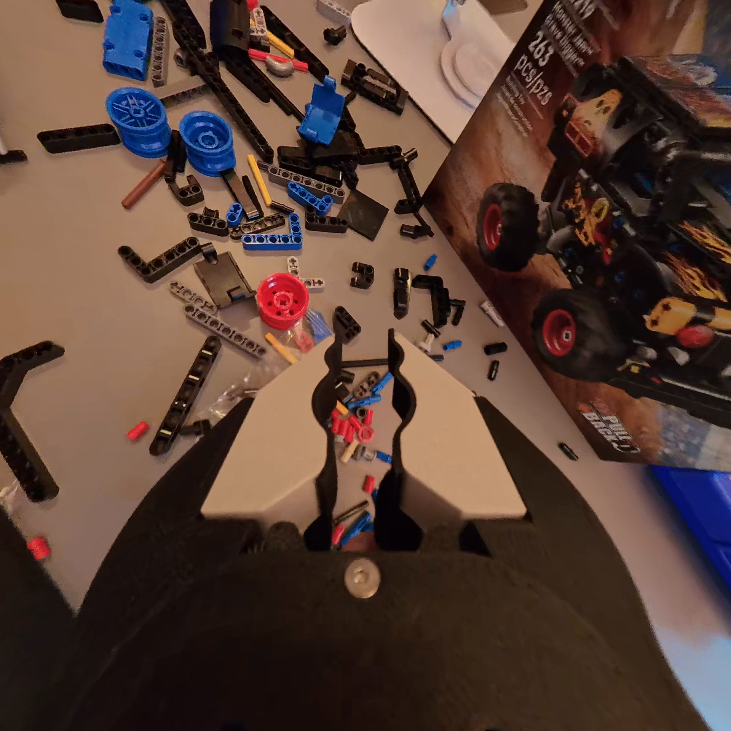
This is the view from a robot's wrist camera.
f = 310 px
- camera to the spot at <556, 25> distance pls
Answer in cm.
- It's 14.0 centimetres away.
- camera to the spot at <383, 72> distance pls
Answer in cm.
- It's 27.4 centimetres away.
- camera to the spot at <574, 116> distance pls
Answer in cm.
- It's 15.1 centimetres away.
- camera to the spot at <478, 295> distance pls
Answer in cm.
- It's 25.2 centimetres away.
- camera to the spot at <322, 714> distance pls
Answer in cm.
- It's 3.7 centimetres away.
